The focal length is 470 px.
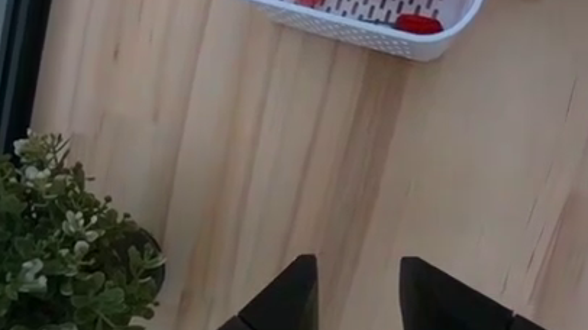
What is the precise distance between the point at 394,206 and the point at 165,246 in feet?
0.55

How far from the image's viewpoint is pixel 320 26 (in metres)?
0.28

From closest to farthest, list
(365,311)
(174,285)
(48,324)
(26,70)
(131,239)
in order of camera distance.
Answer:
(48,324) → (131,239) → (365,311) → (174,285) → (26,70)

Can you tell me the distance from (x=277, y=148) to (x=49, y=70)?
19.3cm

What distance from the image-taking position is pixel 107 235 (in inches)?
8.35

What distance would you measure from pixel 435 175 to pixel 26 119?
31.0 cm

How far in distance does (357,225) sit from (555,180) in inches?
4.89

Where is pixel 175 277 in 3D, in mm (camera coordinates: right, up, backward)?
(-86, -82, -341)

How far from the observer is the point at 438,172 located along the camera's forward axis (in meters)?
0.29

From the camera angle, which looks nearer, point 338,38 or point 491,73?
point 491,73

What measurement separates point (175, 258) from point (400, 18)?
0.23 metres

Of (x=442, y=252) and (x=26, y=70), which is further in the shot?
(x=26, y=70)

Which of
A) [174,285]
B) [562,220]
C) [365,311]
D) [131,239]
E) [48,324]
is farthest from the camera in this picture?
[174,285]

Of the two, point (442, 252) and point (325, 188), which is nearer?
point (442, 252)

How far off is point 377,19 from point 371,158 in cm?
8.8

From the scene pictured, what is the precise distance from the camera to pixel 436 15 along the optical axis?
0.961ft

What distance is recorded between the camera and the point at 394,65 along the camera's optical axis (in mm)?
303

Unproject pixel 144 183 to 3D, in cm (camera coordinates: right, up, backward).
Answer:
(-11.0, -1.4, -35.0)

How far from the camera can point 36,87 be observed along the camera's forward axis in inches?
14.82

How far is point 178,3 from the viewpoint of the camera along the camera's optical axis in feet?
1.13

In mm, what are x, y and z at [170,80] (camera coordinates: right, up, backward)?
(-88, 60, -346)

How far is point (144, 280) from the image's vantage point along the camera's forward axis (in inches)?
8.34

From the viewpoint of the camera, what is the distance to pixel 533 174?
0.913 ft
